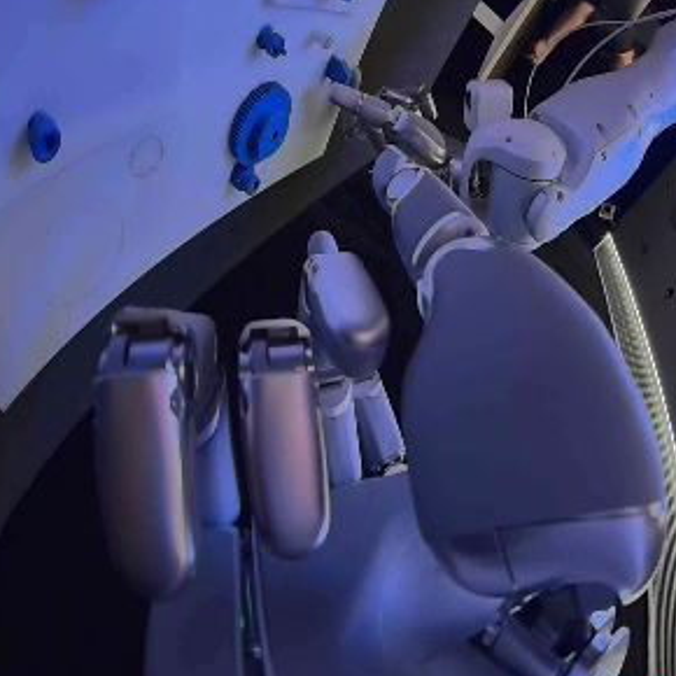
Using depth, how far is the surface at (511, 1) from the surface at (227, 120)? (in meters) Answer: 1.767
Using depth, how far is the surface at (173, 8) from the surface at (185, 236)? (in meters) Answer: 0.157
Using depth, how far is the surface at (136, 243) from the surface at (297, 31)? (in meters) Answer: 0.172
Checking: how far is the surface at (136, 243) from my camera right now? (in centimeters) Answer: 20.4
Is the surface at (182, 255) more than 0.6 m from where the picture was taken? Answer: No
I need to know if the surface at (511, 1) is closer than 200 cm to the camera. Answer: Yes
